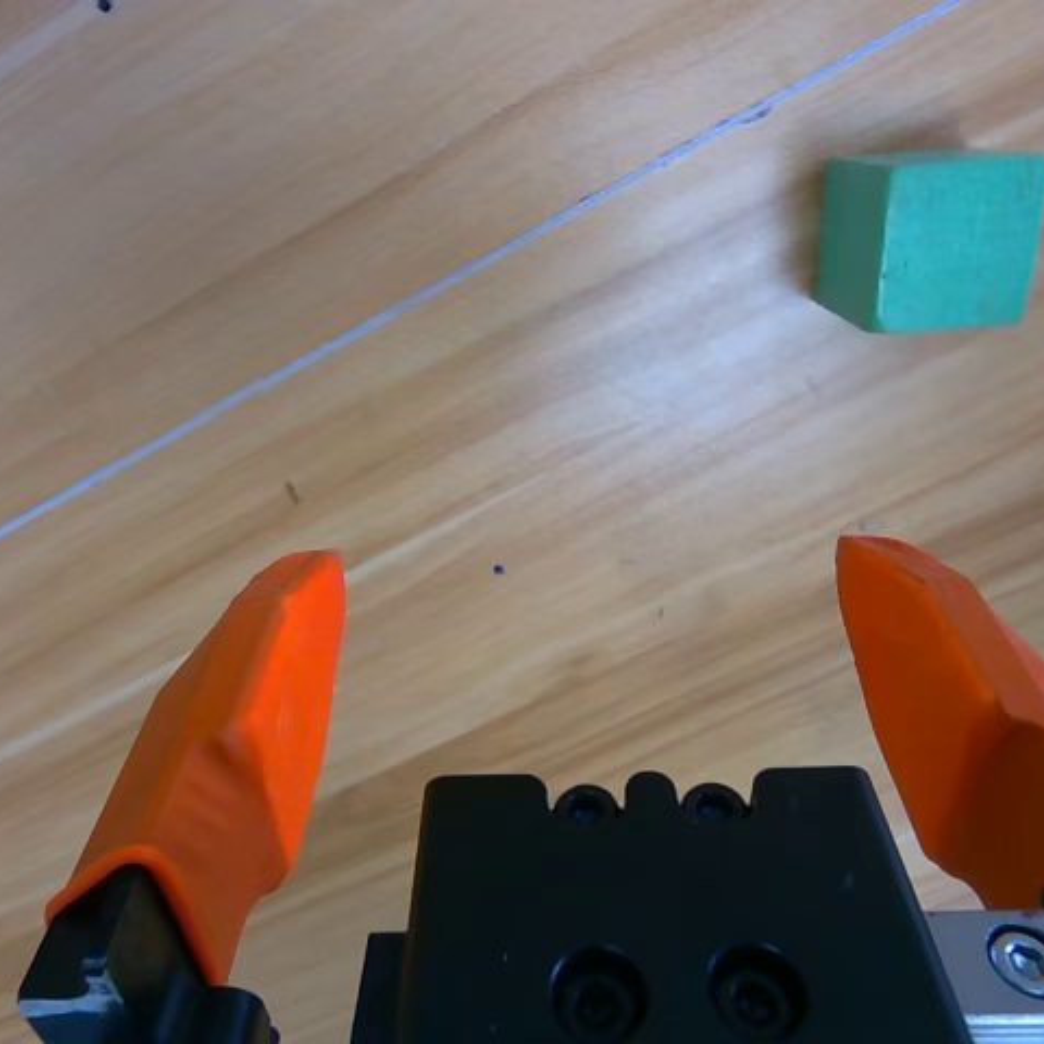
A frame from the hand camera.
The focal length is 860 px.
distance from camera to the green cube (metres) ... 0.203
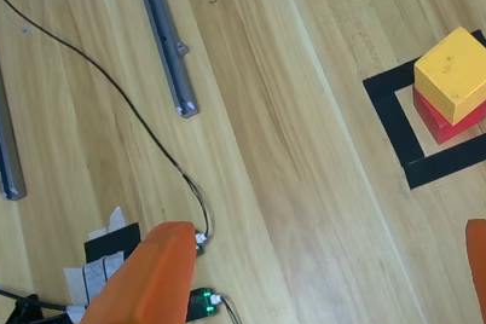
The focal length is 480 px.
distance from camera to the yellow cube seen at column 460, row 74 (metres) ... 0.297
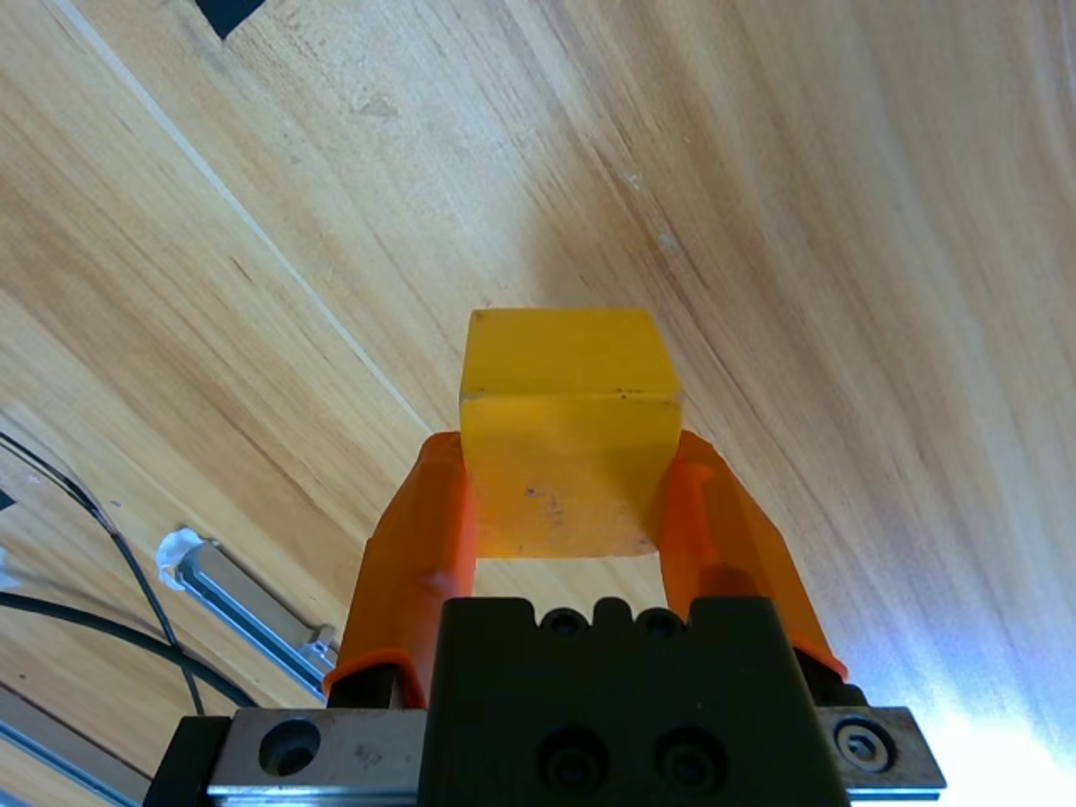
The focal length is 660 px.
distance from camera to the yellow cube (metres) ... 0.119
